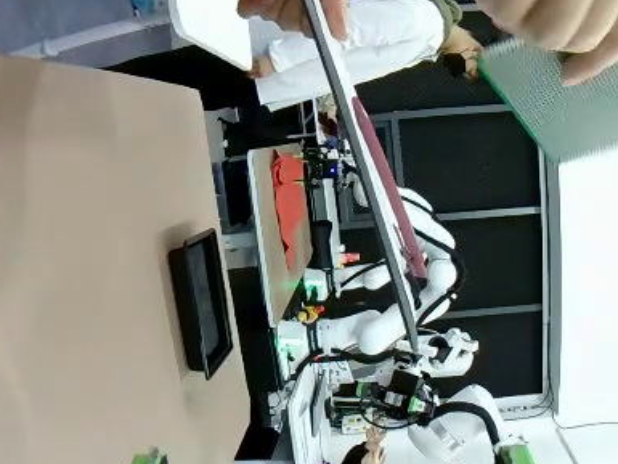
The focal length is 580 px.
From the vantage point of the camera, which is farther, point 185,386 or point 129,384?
point 185,386

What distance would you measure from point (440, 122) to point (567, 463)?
111.14 inches

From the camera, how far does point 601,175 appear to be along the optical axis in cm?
405.0

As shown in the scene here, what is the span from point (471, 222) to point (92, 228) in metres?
4.269

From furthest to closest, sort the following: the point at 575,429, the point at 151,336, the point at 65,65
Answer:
the point at 575,429 → the point at 151,336 → the point at 65,65

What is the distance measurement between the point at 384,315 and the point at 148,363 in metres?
1.421

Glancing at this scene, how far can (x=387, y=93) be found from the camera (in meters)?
4.385

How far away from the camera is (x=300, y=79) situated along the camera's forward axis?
2180mm

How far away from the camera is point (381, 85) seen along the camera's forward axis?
14.350 feet

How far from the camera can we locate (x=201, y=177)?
89.7cm

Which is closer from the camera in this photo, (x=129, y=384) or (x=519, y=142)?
(x=129, y=384)

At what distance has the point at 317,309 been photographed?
237.0 centimetres

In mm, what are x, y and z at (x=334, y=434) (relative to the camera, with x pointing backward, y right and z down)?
(-2539, 114, 920)

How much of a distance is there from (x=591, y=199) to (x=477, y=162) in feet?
3.084

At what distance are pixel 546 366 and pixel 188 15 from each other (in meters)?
4.558

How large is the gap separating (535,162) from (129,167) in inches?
167.72

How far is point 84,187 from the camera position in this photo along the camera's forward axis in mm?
526

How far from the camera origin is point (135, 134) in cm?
66.4

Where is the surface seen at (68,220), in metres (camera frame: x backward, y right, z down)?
(-0.491, -0.215, -0.014)

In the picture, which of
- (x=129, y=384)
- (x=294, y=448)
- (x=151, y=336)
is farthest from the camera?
(x=294, y=448)

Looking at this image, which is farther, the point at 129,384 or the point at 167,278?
the point at 167,278

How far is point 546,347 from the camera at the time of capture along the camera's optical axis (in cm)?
460.0

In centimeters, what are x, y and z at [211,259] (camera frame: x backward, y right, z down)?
(-84.2, -14.3, 3.8)
